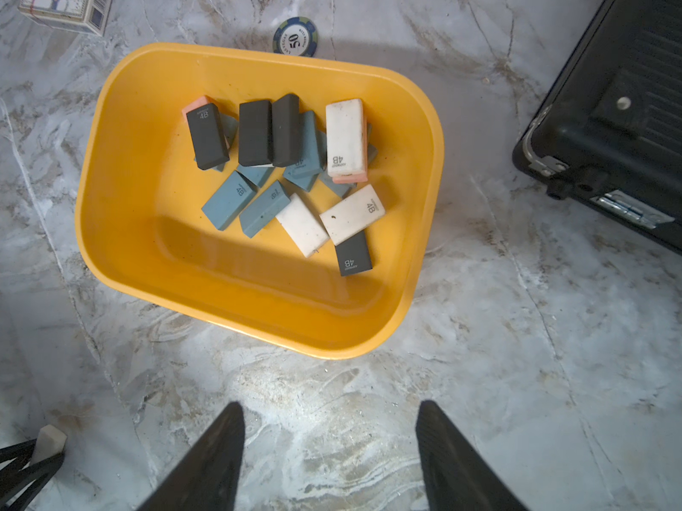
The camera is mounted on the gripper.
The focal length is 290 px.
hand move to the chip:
34 millimeters left, then 132 millimeters up, then 235 millimeters forward
